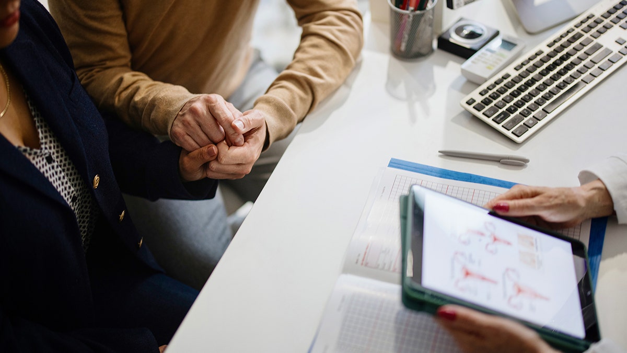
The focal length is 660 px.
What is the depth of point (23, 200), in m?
0.847
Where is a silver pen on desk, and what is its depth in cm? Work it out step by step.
Pixel: (488, 157)
Opposite edges: (438, 151), (529, 161)
Size in the image = √((529 - 438)² + (161 - 151)²) = 92 px
True size ≈ 13.2 cm
Distance = focal length · true size / size in the image = 660 · 13.2 / 92 = 94.7 cm
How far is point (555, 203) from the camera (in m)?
0.860
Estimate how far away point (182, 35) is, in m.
1.156
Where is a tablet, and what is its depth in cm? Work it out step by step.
Pixel: (495, 268)
Opposite edges: (402, 227), (594, 311)
Size in the image = √((594 - 402)² + (311 - 227)²) = 210 px
True size ≈ 25.4 cm
Distance = focal length · true size / size in the image = 660 · 25.4 / 210 = 79.8 cm
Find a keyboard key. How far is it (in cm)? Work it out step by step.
Pixel: (563, 97)
Opposite edges: (544, 111), (582, 83)
Size in the image = √((582 - 544)² + (111 - 83)²) = 47 px
True size ≈ 7.3 cm
Distance = focal length · true size / size in the image = 660 · 7.3 / 47 = 102.5 cm
